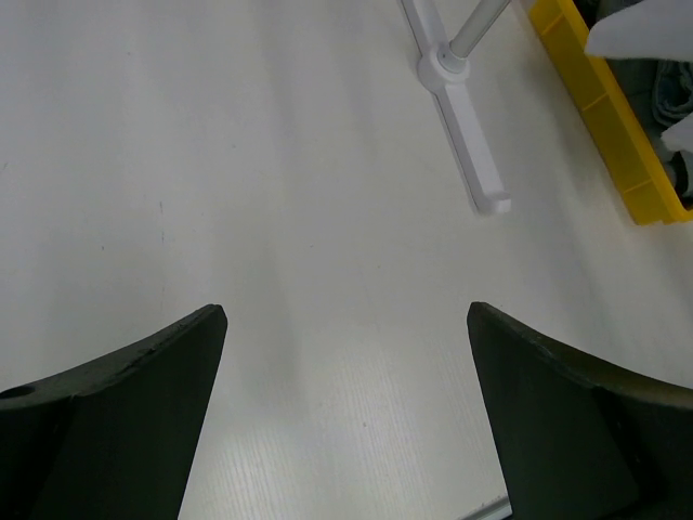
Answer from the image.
Q: The point at 595,74 nearer to the lens than the point at 141,278? Reply YES or NO.
A: NO
Q: Work out how far the point at 582,79 is from the camera's viewpoint.
A: 55.9 centimeters
Q: Camera distance of the point at 463,259?
A: 44.0 centimeters
Q: How distant is the point at 627,88 from the point at 141,278?
A: 60.1 centimeters
